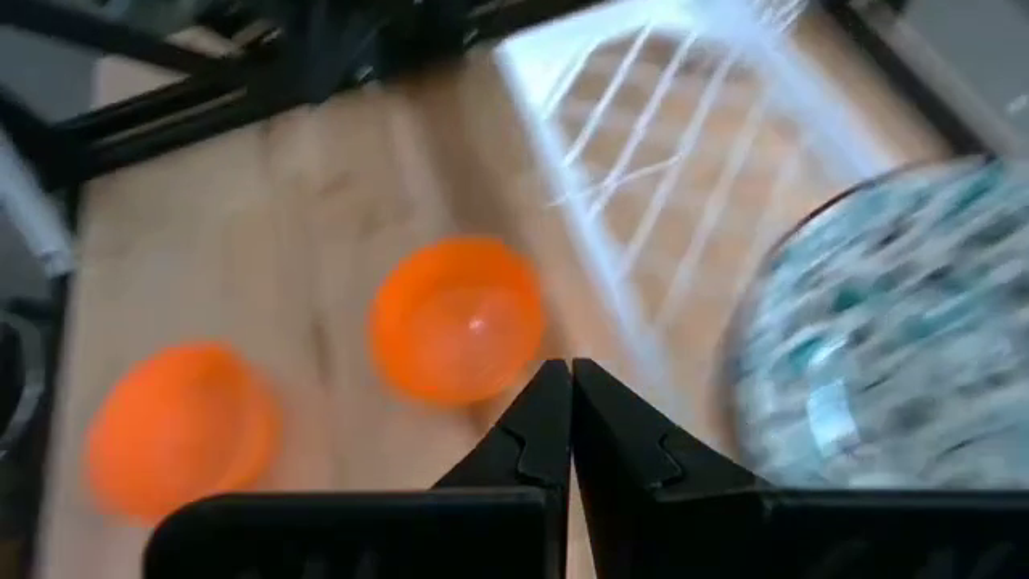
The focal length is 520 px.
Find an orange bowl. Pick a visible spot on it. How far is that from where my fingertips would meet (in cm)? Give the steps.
Where the fingertips would meet: at (573, 380), depth ≈ 10.9 cm
Orange bowl: at (455, 327), depth ≈ 39.4 cm
Forward = object depth − fingertip depth = 39.4 − 10.9 = 28.5 cm
Right of the fingertips ≈ -6.1 cm
Down from the fingertips ≈ 0.9 cm
Total distance = √(forward² + right² + down²) = √(28.5² + (-6.1)² + 0.9²) = 29.2 cm
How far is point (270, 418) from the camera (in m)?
0.373
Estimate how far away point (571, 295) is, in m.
0.395
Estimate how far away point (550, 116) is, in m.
0.277
